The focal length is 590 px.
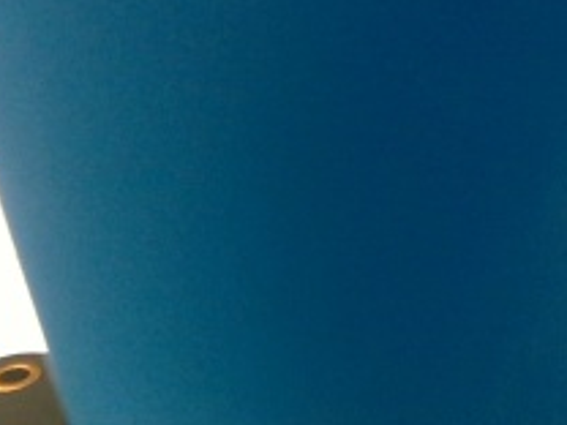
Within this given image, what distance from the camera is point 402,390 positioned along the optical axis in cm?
4.9

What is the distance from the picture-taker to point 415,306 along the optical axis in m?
0.04

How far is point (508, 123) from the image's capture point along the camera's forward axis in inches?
1.53

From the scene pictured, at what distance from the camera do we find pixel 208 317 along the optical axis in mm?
48

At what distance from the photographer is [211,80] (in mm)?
39

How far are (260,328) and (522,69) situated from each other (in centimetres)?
2.7

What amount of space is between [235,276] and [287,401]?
1.3 cm

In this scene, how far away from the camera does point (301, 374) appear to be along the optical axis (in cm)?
4.9

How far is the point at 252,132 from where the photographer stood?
0.04m

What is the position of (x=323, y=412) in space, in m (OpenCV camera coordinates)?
(0.003, 0.017, 0.051)

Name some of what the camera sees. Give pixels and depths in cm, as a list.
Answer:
- blue bottle (410, 219): 4.2 cm

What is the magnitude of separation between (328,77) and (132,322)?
27 millimetres

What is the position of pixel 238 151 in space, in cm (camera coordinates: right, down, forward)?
(-0.3, -0.4, 4.1)

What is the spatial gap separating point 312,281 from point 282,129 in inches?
0.48

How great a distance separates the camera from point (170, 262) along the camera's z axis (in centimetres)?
4.6
